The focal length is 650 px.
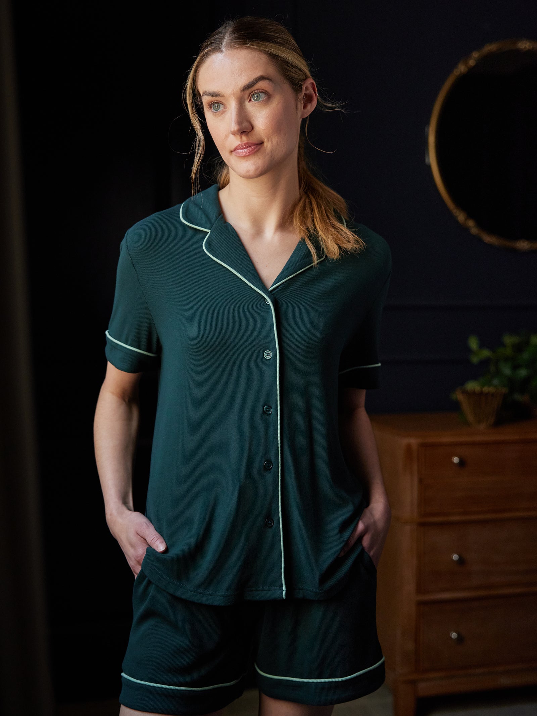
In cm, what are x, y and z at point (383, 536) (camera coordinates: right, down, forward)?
(23, 35, 127)

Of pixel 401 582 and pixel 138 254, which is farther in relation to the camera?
pixel 401 582

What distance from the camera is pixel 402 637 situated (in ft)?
7.79

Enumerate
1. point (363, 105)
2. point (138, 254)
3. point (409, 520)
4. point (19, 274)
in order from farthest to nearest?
point (363, 105), point (409, 520), point (138, 254), point (19, 274)

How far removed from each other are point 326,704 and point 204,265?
81cm

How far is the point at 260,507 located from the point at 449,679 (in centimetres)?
174

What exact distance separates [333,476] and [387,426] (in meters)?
1.37

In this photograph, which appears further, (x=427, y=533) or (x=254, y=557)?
(x=427, y=533)

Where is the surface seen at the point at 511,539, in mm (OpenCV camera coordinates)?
(915, 682, 2434)

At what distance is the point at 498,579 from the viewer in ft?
7.98

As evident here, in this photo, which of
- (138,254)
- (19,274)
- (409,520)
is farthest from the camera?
(409,520)

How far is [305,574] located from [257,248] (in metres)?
0.60

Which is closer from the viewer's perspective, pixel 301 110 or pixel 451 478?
pixel 301 110

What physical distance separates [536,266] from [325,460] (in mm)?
2344

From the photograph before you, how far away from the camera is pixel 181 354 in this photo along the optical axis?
1.15 meters

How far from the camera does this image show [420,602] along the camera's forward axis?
2373mm

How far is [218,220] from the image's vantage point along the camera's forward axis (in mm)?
1223

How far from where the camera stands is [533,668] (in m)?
2.48

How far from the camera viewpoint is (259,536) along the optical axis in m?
1.13

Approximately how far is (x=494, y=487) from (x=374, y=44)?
192cm

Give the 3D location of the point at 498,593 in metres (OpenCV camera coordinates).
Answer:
(0.86, 0.88, 2.43)

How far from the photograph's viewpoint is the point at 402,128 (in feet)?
9.42

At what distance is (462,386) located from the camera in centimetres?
296
